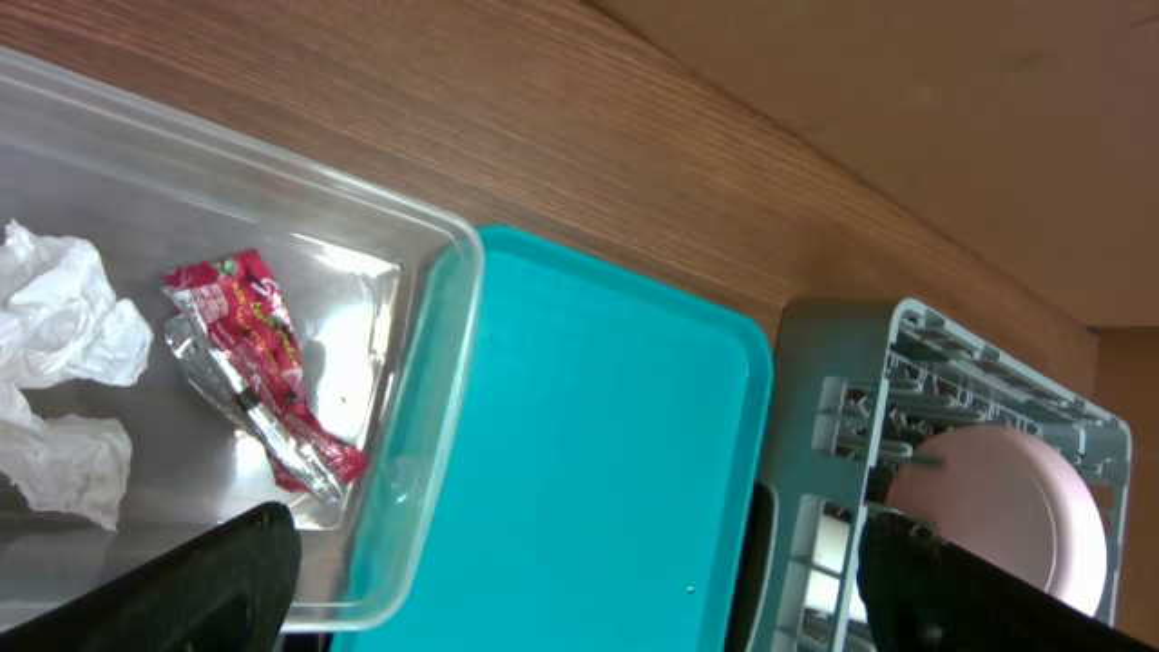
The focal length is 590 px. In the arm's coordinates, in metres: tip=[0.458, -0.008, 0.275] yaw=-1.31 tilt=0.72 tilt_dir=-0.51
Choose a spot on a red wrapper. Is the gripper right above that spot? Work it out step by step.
Red wrapper: at (227, 288)
Where the gripper would land: (322, 398)
Gap right in the picture ~ -0.048 m
Gap up in the picture ~ 0.056 m
Picture right, in the arm's axes = (cos(yaw), sin(yaw)) = (cos(-1.31), sin(-1.31)) = (0.258, -0.966)
Picture up, in the arm's axes = (-sin(yaw), cos(yaw)) = (0.966, 0.258)
Move = gap right * picture right + gap up * picture up = -0.048 * (0.258, -0.966) + 0.056 * (0.966, 0.258) = (0.042, 0.061) m
Target = tip + move = (0.458, -0.008) + (0.042, 0.061) = (0.500, 0.053) m
Distance to move = sqrt(0.042**2 + 0.061**2) = 0.074 m
Lined up (within 0.02 m)? 0.074 >= 0.02, so no
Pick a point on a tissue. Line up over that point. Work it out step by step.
Tissue: at (75, 334)
Where the gripper would land: (322, 398)
Gap right in the picture ~ -0.107 m
Gap up in the picture ~ 0.034 m
Picture right, in the arm's axes = (cos(yaw), sin(yaw)) = (cos(-1.31), sin(-1.31)) = (0.258, -0.966)
Picture up, in the arm's axes = (-sin(yaw), cos(yaw)) = (0.966, 0.258)
Move = gap right * picture right + gap up * picture up = -0.107 * (0.258, -0.966) + 0.034 * (0.966, 0.258) = (0.005, 0.112) m
Target = tip + move = (0.458, -0.008) + (0.005, 0.112) = (0.463, 0.104) m
Distance to move = sqrt(0.005**2 + 0.112**2) = 0.112 m
Already lined up (within 0.02 m)? 0.112 >= 0.02, so no
